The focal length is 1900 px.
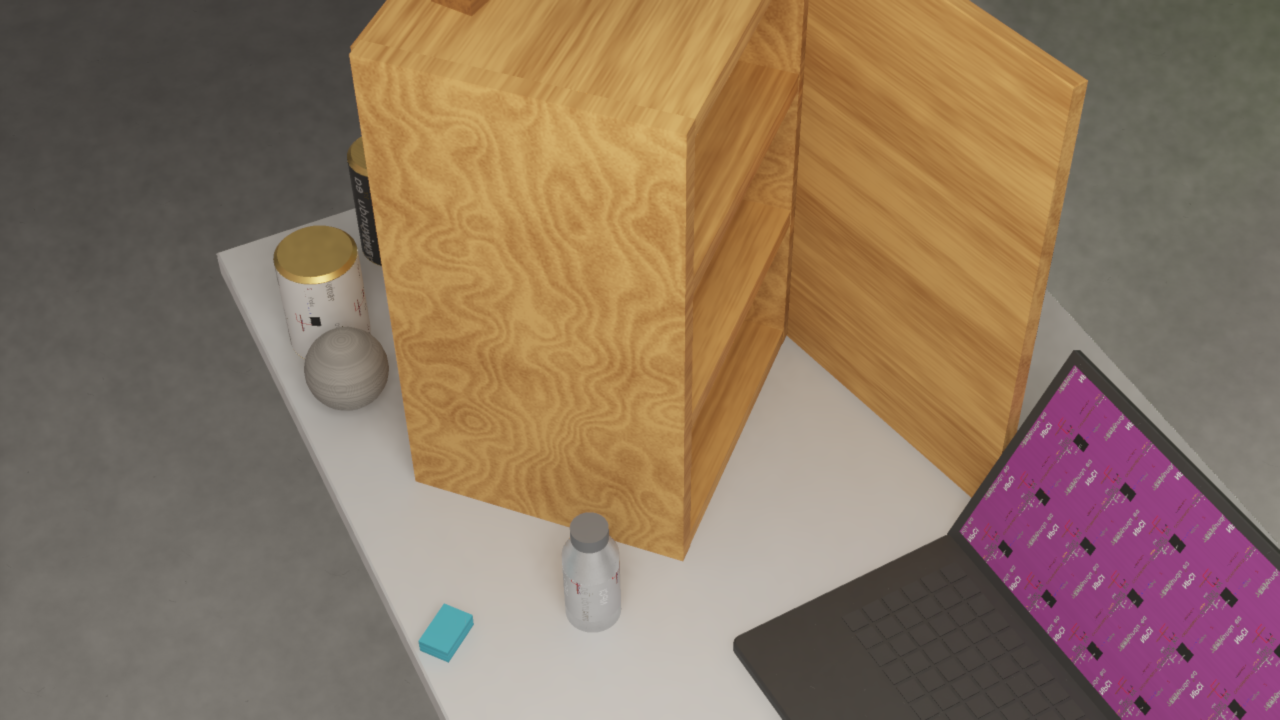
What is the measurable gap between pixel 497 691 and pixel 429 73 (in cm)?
49.7

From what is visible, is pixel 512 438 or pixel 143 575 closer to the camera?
pixel 512 438

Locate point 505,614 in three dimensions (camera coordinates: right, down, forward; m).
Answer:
(-0.109, 0.206, 1.537)

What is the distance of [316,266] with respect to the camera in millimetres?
1657

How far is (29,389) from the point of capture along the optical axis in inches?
101.57

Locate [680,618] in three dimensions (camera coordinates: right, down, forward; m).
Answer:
(0.033, 0.208, 1.532)

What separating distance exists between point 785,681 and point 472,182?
460 mm

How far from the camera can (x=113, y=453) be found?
2500 mm

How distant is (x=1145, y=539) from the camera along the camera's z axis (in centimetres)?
142.7

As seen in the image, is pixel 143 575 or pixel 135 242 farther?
pixel 135 242

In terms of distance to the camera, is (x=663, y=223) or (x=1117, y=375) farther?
(x=1117, y=375)

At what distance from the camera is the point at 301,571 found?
2.37 metres

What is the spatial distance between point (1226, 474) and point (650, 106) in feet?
4.75

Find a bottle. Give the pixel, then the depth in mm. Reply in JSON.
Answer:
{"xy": [591, 574], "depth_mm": 1468}

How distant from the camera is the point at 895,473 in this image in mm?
1632

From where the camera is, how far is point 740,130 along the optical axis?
1.47 meters

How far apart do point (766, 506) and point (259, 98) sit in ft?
5.41

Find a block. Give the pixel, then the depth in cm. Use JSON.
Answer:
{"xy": [446, 632], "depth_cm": 150.9}

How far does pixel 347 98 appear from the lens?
3.00 m
